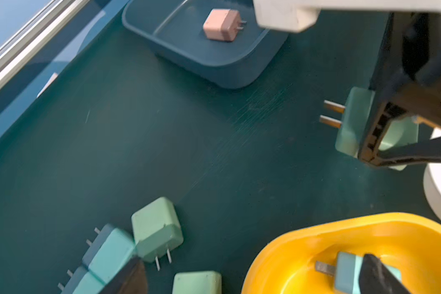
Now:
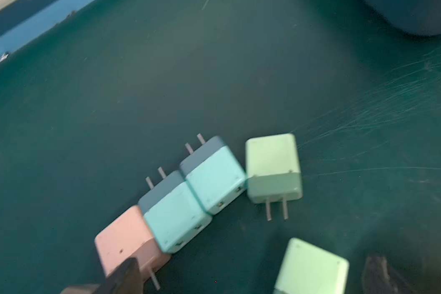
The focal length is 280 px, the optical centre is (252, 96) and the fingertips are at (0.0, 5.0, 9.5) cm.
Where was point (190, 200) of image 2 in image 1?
[95, 284]
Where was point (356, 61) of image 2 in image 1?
[205, 120]
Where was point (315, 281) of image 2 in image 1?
out of view
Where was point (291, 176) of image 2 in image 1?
[166, 228]
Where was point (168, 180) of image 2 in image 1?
[74, 276]
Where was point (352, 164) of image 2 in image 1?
[214, 198]
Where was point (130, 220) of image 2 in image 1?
out of view
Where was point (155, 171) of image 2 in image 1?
[64, 274]
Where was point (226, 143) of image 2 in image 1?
[116, 225]
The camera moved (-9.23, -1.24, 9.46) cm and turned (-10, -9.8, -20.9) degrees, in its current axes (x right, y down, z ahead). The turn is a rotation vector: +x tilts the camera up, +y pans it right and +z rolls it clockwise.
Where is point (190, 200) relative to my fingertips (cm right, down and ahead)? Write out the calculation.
Match in image 1: (95, 284)
Lens distortion: small
With the camera's turn undone = (95, 284) rotated by (10, 9.8, 20.9) degrees = (122, 161)
Disparity in x = 122 − 190 = -68 px
Pixels from centre = 122 − 252 = -130 px
Depth = (focal length × move right − pixels from centre × move ahead) / disparity = (280 × (-9.23) − (-130) × 9.46) / (-68) = (-2584.4 − (-1229.8)) / (-68) = -1354.6 / (-68) = 19.9 cm
Right of the camera ≈ -4.4 cm
Down from the camera ≈ 6.9 cm
From the fingertips = (right, down, depth) − fingertips = (-4.4, 6.9, 19.9) − (0.0, 5.0, 9.5) = (-4.4, 1.9, 10.4) cm
Between the fingers? no
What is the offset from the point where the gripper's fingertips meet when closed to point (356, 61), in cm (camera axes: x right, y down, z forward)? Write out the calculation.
Match in image 1: (205, 120)
Lens distortion: small
With the camera's turn undone = (205, 120) rotated by (10, 9.8, 20.9) degrees = (256, 62)
Disparity in x = 256 − 356 = -100 px
Pixels from centre = 256 − 252 = 4 px
Depth = (focal length × move right − pixels from centre × move ahead) / disparity = (280 × (-9.23) − 4 × 9.46) / (-100) = (-2584.4 − 37.84) / (-100) = -2622.24 / (-100) = 26.2 cm
Right of the camera ≈ 9.8 cm
Down from the camera ≈ -3.1 cm
From the fingertips = (right, down, depth) − fingertips = (9.8, -3.1, 26.2) − (0.0, 5.0, 9.5) = (9.8, -8.1, 16.7) cm
Between the fingers? no
